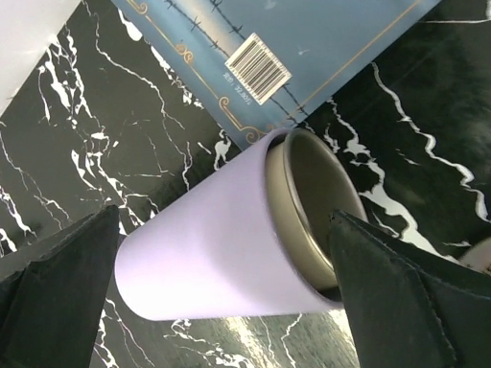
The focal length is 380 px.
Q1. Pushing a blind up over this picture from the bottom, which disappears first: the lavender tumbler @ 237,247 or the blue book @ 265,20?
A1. the lavender tumbler

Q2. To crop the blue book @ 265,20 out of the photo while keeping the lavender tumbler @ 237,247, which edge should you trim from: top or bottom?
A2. top

